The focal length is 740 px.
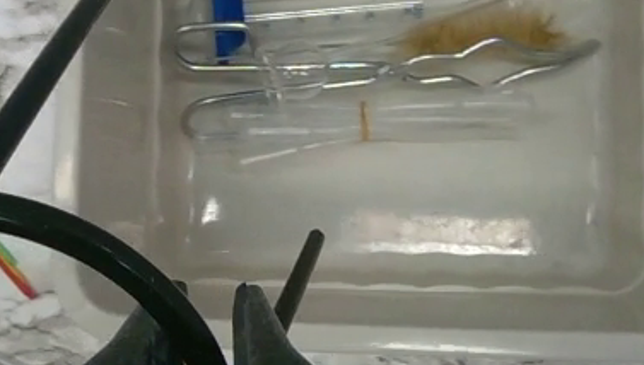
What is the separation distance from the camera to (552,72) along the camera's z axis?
0.432m

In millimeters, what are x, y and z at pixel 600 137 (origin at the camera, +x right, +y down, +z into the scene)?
(152, -25, 429)

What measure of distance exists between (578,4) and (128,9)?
0.244 metres

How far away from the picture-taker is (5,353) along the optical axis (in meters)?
0.429

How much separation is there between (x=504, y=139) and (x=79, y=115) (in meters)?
0.244

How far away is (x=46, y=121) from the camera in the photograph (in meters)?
0.437

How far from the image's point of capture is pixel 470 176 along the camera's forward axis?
0.431m

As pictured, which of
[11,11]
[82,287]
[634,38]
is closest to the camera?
[82,287]

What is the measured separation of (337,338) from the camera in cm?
28.8

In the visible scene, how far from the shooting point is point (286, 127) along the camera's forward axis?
430mm

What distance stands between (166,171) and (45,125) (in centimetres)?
8.6

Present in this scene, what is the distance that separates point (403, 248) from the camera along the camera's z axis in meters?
0.429

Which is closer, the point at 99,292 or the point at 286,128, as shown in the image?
the point at 99,292

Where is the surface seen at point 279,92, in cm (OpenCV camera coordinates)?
(-2.6, -5.2, 42.9)

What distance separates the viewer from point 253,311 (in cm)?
12.2

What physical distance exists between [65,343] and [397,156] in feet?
0.740

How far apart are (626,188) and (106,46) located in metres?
0.277

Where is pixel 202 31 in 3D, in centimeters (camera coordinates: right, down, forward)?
(-6.9, -8.6, 42.1)

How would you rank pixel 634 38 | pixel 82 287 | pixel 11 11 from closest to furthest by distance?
pixel 82 287 < pixel 634 38 < pixel 11 11

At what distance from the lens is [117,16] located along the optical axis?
342mm

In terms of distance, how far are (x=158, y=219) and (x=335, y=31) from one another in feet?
0.484

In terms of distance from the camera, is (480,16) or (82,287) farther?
(480,16)
